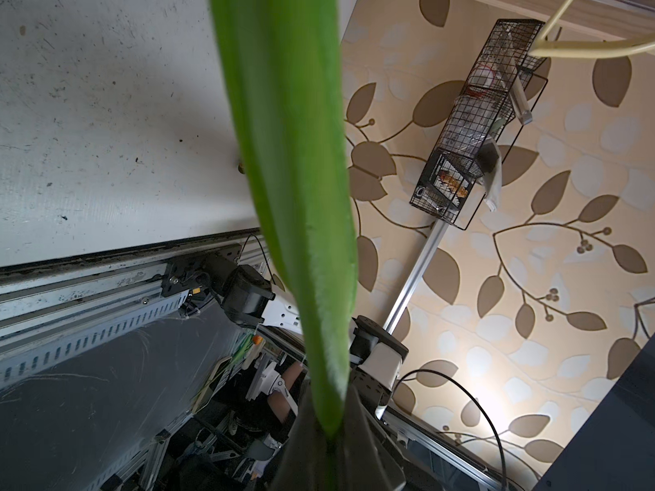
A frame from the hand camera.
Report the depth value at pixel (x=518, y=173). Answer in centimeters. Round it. It's 66 cm away.
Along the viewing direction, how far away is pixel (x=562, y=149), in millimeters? 631 mm or so.
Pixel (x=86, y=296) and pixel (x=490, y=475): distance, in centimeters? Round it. I get 100 cm.
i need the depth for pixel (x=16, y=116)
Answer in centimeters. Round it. That's 22 cm.
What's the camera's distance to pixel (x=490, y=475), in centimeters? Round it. Approximately 75 cm.
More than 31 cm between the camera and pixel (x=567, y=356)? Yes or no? yes
